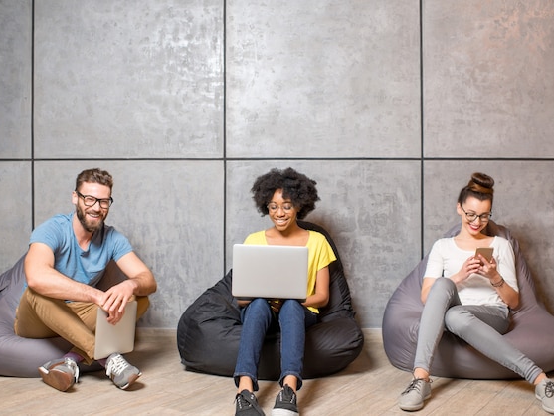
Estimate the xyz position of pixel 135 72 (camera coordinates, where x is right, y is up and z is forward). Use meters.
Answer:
(-0.97, 0.93, 4.06)

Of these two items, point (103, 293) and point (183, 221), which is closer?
point (103, 293)

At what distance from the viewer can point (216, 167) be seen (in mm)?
4040

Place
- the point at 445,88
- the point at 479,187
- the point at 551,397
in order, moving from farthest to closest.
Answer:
the point at 445,88, the point at 479,187, the point at 551,397

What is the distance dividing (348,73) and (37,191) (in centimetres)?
229

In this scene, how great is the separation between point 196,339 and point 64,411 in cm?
79

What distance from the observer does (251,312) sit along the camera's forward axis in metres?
2.80

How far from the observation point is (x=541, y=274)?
3.96 m

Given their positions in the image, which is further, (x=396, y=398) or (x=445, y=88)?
(x=445, y=88)

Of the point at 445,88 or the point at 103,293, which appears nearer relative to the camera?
the point at 103,293

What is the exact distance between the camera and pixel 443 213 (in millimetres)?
3966

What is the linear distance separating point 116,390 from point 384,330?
1498 mm

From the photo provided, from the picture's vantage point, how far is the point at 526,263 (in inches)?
148

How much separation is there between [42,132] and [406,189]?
8.31 ft

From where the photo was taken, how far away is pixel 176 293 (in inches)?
161

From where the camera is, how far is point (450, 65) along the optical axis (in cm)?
395

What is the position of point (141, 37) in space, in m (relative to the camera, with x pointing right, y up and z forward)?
(-0.93, 1.17, 4.06)

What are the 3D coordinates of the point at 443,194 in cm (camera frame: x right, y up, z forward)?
(112, 9, 396)

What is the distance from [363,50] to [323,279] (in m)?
1.70

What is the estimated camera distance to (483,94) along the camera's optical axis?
3.94m

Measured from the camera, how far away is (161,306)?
4.11 meters

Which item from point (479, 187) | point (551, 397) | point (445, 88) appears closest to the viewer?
point (551, 397)

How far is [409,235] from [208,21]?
6.55ft
